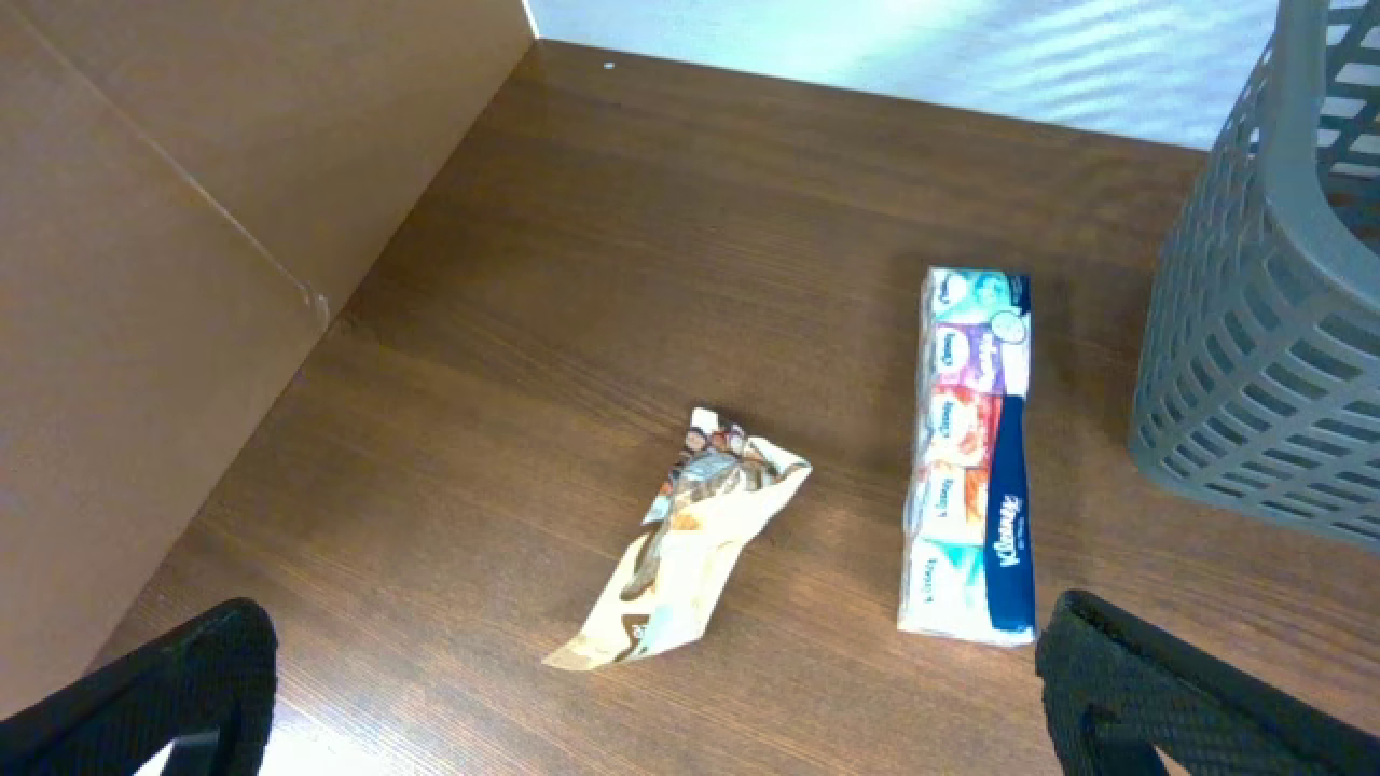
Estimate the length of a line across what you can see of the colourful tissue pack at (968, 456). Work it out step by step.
True span ≈ 6.7 cm
Endpoints: (916, 454), (1023, 459)
Span in the image = √((1023 - 916)² + (459 - 454)²) = 107 px
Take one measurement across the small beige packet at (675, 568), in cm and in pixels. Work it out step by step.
True span ≈ 17.5 cm
Endpoints: (620, 660), (753, 439)
Span in the image = √((753 - 620)² + (660 - 439)²) = 258 px
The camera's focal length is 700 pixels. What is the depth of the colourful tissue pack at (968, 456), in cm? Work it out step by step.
Depth = focal length · true span / span in the image = 700 · 6.7 / 107 = 43.8 cm
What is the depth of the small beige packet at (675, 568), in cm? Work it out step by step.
Depth = focal length · true span / span in the image = 700 · 17.5 / 258 = 47.5 cm
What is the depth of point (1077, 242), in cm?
59.4
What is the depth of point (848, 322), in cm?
59.0
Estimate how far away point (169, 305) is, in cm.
51.6
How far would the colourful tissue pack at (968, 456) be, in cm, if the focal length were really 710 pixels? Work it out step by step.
Depth = focal length · true span / span in the image = 710 · 6.7 / 107 = 44.5 cm
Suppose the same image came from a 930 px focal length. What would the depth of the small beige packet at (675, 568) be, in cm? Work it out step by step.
Depth = focal length · true span / span in the image = 930 · 17.5 / 258 = 63.1 cm
